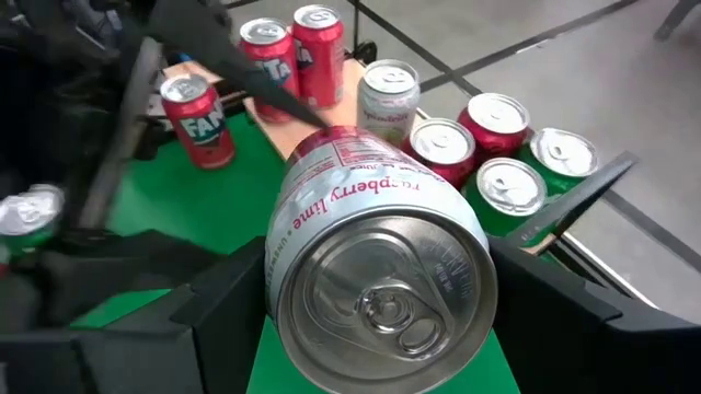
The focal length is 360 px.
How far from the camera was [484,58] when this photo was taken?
6.764 ft

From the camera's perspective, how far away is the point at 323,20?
0.421 meters

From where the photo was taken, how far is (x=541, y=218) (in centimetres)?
24.7

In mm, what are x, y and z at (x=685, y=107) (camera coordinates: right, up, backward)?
(1738, 440, -1806)

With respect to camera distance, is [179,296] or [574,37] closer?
[179,296]

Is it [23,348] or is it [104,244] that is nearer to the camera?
[23,348]

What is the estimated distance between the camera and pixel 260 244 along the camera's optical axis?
0.319 ft

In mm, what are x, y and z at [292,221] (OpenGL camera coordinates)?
(-13, -7, -86)

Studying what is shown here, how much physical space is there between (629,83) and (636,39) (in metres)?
0.479

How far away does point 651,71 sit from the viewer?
197.8 cm

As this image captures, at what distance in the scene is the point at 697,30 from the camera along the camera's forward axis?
2204 millimetres

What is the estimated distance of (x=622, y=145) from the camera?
1662 millimetres

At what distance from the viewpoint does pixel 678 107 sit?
1807 millimetres

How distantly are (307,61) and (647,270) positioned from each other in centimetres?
150.9

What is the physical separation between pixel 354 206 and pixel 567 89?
2.247 meters

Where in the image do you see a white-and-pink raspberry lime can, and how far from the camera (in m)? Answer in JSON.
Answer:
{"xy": [372, 257], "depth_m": 0.083}

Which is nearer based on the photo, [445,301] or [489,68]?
[445,301]

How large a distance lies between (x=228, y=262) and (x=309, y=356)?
0.031 meters
